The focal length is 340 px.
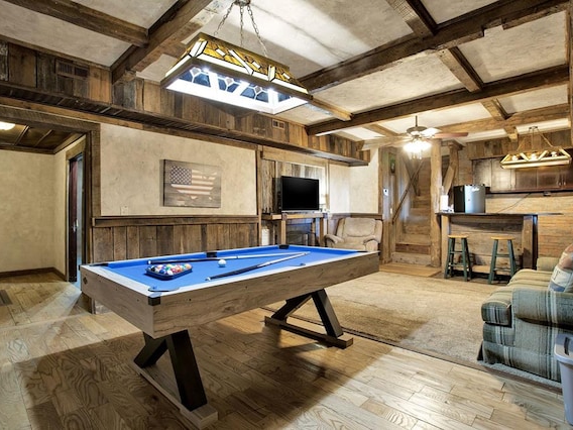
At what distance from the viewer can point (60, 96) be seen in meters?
3.20

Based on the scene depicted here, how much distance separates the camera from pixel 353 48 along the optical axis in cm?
320

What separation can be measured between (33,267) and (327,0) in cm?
692

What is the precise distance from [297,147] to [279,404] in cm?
460

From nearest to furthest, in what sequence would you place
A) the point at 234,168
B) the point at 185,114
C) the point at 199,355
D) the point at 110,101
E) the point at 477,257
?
the point at 199,355
the point at 110,101
the point at 185,114
the point at 234,168
the point at 477,257

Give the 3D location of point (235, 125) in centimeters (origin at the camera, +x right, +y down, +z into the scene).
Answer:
(-72, -126, 471)

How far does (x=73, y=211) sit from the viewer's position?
549 centimetres

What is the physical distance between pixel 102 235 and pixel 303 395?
9.64 feet

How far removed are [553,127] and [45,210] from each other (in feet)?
32.2

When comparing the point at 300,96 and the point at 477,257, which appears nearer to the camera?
the point at 300,96

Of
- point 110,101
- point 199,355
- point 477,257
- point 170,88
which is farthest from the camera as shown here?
point 477,257

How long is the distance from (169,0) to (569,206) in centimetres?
830

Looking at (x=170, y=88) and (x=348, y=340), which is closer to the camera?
(x=170, y=88)

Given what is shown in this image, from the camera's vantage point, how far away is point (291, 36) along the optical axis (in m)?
2.93

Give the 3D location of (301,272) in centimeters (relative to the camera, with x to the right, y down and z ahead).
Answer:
(10, 39, 230)

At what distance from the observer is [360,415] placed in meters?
1.91

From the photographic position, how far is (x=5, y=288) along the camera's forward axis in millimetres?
5039

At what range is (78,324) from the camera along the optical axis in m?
3.42

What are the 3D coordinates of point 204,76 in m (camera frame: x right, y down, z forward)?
(-0.54, -0.91, 2.17)

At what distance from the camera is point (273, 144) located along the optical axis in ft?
18.7

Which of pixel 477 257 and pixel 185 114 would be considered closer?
pixel 185 114

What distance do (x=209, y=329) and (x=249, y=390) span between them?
1.21 meters

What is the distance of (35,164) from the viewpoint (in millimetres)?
6286
